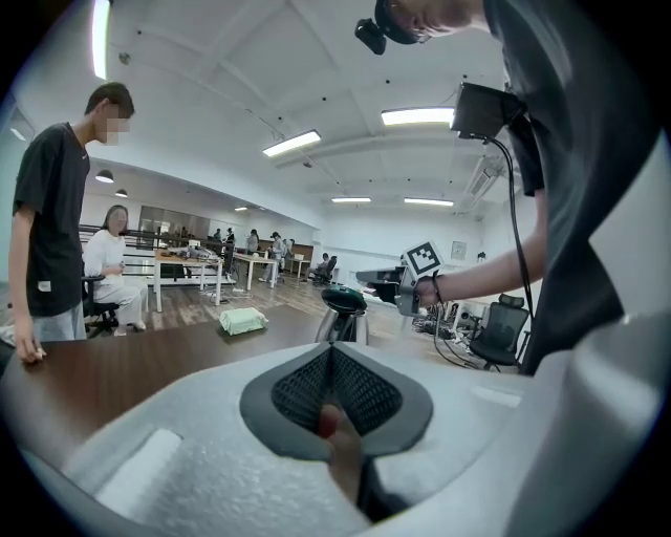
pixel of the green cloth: x=243, y=321
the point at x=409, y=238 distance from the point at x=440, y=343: 340 centimetres
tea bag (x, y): not in frame
